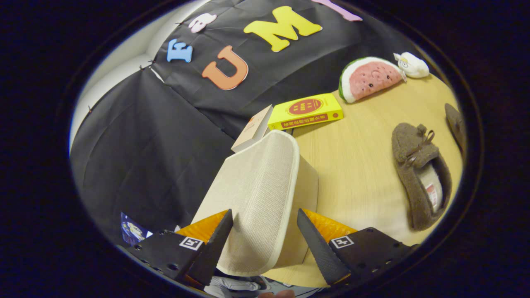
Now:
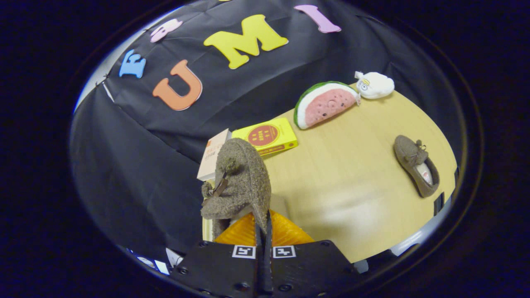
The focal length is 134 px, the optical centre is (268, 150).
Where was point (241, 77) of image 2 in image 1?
[285, 59]
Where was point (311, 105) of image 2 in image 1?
[354, 74]
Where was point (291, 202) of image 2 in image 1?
[327, 179]
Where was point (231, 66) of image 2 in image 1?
[273, 49]
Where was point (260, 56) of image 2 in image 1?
[300, 40]
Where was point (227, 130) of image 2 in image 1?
[269, 106]
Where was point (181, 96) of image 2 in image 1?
[228, 76]
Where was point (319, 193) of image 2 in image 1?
[364, 168]
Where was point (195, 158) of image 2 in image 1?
hidden
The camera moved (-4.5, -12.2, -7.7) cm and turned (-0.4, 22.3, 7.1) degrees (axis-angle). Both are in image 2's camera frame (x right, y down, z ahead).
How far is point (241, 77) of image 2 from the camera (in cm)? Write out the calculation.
In image 1: (285, 59)
Lens distortion: too large to triangulate
Depth ≈ 61.1 cm
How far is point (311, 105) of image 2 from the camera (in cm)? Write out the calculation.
In image 1: (354, 74)
Lens distortion: too large to triangulate
Depth ≈ 45.5 cm
